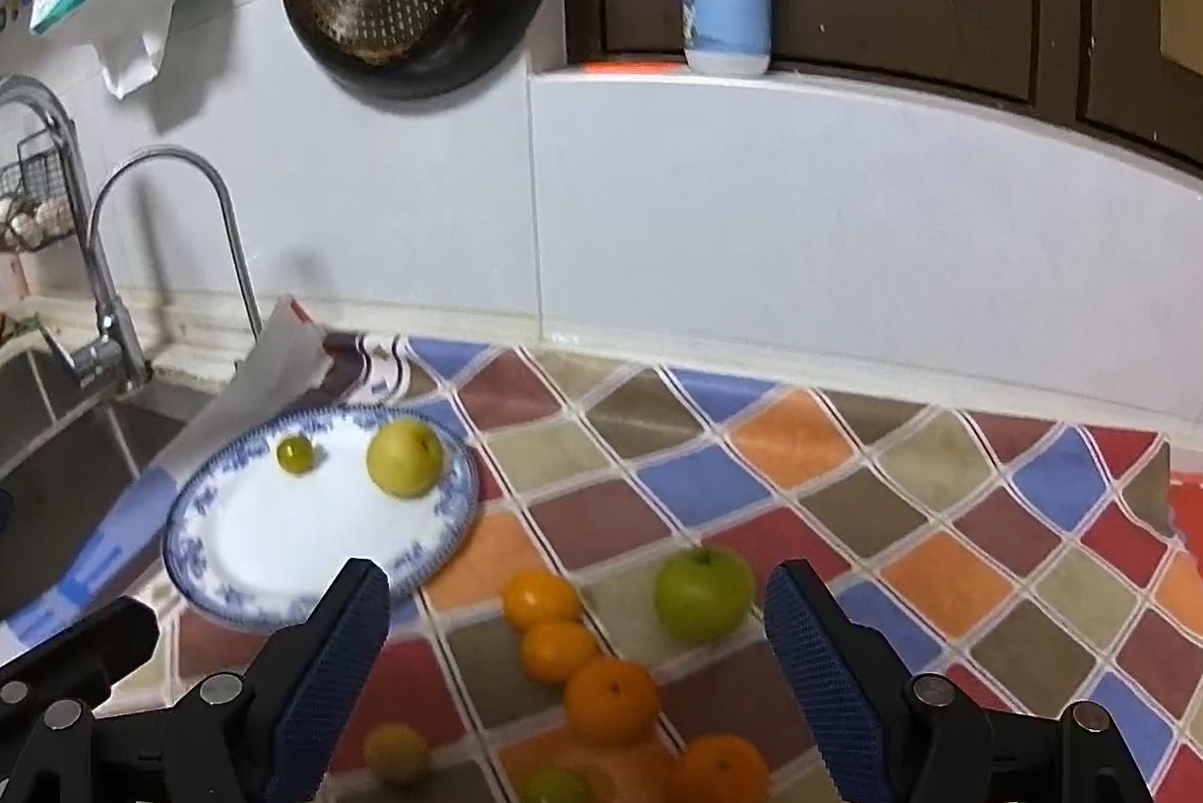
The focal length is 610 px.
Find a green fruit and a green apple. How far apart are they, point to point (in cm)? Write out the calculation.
Green fruit: pixel (707, 584), depth ≈ 26.6 cm
Green apple: pixel (407, 447), depth ≈ 36.4 cm
Gap in the image plane ≈ 17.4 cm
Depth gap = 36.4 − 26.6 = 9.8 cm
Distance = √(gap in the image plane² + depth gap²) = √(17.4² + 9.8²) = 20.0 cm
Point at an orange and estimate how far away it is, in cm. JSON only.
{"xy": [608, 701], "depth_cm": 22.5}
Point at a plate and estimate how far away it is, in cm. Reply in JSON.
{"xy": [259, 540], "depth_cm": 34.6}
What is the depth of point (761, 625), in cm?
28.9
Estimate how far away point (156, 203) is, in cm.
55.4
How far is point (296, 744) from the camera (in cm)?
6.6
